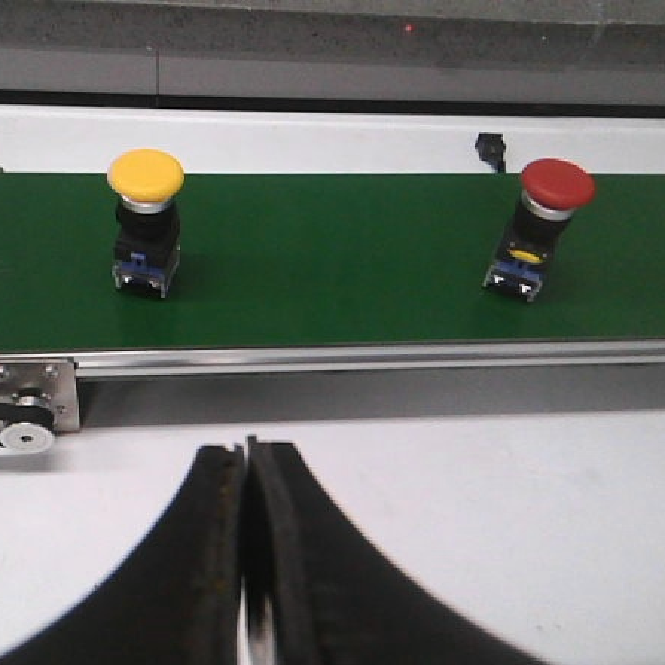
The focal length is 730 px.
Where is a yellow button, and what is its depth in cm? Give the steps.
Pixel: (143, 174)
Edge pixels: (107, 175), (183, 175)
Size in the image = 183 − 107 = 76 px
Physical size ≈ 3.7 cm
Depth = focal length × physical size / size in the image = 730 × 3.7 / 76 = 35.5 cm
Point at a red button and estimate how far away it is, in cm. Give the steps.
Pixel: (557, 185)
Edge pixels: (522, 183), (594, 183)
Size in the image = 594 − 522 = 72 px
Physical size ≈ 3.6 cm
Depth = focal length × physical size / size in the image = 730 × 3.6 / 72 = 36.5 cm
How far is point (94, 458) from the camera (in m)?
0.417
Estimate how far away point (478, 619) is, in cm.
37.3
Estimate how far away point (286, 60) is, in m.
0.626
